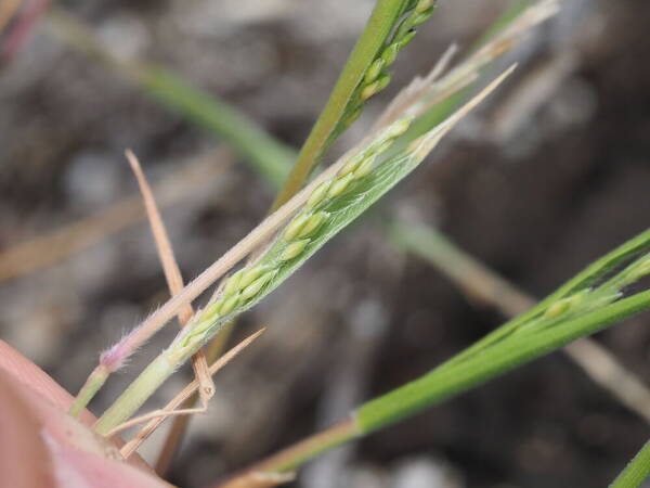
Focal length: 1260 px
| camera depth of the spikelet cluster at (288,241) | 108 mm |
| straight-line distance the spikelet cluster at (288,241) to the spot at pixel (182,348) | 13 mm |
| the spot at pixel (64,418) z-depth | 110 mm |
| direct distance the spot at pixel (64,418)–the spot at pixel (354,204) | 32 mm |
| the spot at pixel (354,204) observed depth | 110 mm |
